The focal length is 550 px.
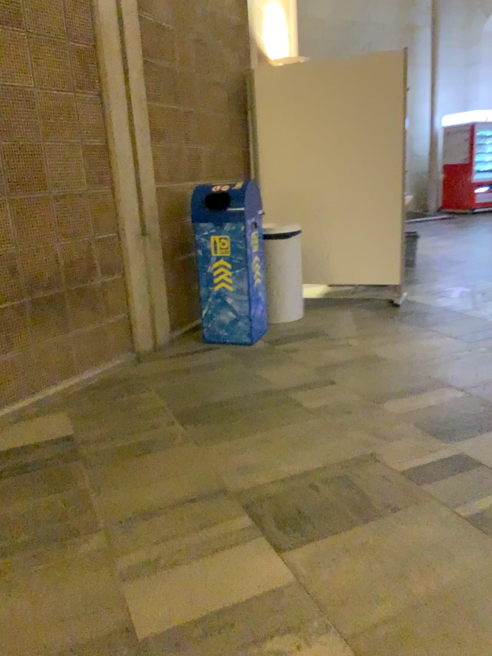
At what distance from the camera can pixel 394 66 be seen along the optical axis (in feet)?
13.7

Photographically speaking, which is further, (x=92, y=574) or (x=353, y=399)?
(x=353, y=399)

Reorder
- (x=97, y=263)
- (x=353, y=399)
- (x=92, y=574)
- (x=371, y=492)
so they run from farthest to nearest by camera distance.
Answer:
1. (x=97, y=263)
2. (x=353, y=399)
3. (x=371, y=492)
4. (x=92, y=574)

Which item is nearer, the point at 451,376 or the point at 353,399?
the point at 353,399

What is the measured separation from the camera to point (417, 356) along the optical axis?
3.24 metres

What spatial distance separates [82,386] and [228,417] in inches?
38.0

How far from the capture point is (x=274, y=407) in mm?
2660

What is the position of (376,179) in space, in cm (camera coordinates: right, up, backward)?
(106, 114, -441)

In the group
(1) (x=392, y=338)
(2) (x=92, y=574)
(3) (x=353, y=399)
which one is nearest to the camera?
(2) (x=92, y=574)

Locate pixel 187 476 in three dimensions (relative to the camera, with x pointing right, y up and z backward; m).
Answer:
(-0.22, -0.60, -2.09)

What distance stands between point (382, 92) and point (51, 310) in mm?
2999

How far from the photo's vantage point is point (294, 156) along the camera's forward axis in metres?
4.60

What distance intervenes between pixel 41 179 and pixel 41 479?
58.4 inches

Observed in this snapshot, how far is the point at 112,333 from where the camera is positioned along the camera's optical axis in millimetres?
3303

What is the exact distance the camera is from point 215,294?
3.67m

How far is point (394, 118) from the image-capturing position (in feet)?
14.0

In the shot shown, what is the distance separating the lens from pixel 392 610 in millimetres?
1398

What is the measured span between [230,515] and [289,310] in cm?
245

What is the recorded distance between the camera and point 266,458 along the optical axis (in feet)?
7.16

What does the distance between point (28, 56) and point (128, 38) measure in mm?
744

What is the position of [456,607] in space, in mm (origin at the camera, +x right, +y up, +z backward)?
(539, -731, -1396)

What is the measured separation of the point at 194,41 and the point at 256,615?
375 cm

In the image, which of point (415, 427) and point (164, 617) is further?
point (415, 427)
